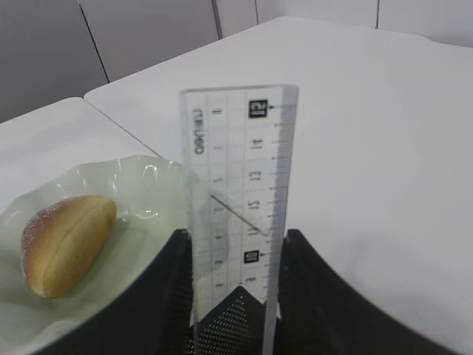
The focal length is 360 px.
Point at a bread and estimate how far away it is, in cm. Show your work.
Location: (64, 243)
Opposite edges: (32, 291), (88, 194)
Size in the image = √((88 - 32)² + (291 - 194)²) = 112 px
Actual size ≈ 10.3 cm
Distance = focal length × actual size / size in the image = 360 × 10.3 / 112 = 33.1 cm
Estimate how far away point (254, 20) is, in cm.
117.5
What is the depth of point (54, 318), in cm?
31.5
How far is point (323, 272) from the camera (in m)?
0.089
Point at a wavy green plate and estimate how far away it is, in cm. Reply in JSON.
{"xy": [148, 214], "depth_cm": 40.9}
